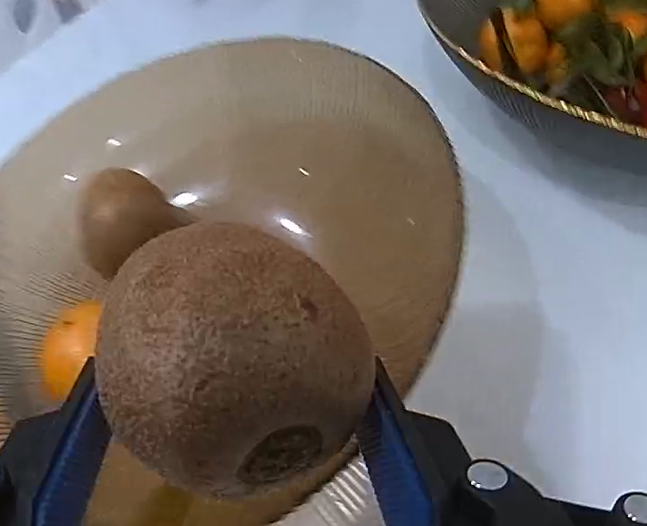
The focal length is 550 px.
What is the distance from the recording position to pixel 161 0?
1.781 feet

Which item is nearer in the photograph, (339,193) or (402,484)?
(402,484)

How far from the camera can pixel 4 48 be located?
626 mm

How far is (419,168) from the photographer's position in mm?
225

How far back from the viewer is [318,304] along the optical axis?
99 millimetres

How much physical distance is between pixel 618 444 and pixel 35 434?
206 mm

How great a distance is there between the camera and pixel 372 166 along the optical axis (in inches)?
10.08

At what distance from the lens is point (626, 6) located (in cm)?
25.7

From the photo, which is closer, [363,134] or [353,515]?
[353,515]

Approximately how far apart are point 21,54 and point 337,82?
0.599 m

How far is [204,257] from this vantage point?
0.101 m

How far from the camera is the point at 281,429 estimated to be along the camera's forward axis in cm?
9.1

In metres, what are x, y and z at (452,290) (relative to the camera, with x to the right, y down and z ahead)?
(0.040, 0.009, 0.166)

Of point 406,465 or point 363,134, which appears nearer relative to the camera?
point 406,465

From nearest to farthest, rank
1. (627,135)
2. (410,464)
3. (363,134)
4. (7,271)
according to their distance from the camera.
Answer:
(410,464)
(627,135)
(363,134)
(7,271)

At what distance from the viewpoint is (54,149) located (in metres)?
0.297

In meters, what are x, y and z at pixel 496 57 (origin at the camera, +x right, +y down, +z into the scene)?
(0.093, -0.104, 0.264)

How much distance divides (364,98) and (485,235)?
0.089m

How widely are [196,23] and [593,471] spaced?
0.482 meters

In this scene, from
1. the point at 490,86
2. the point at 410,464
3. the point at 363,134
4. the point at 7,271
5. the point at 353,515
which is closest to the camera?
the point at 410,464

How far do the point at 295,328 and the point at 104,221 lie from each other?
0.199 meters

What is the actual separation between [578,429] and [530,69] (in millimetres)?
184

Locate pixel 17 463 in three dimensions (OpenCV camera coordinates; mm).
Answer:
(-49, 34, 77)
